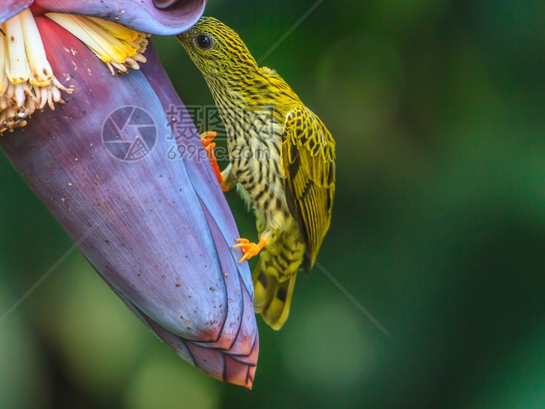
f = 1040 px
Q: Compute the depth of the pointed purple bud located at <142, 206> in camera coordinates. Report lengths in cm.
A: 47.2 centimetres
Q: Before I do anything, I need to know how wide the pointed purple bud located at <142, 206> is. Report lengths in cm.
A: 7.0 centimetres
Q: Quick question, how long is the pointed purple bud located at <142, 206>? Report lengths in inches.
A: 7.7 inches
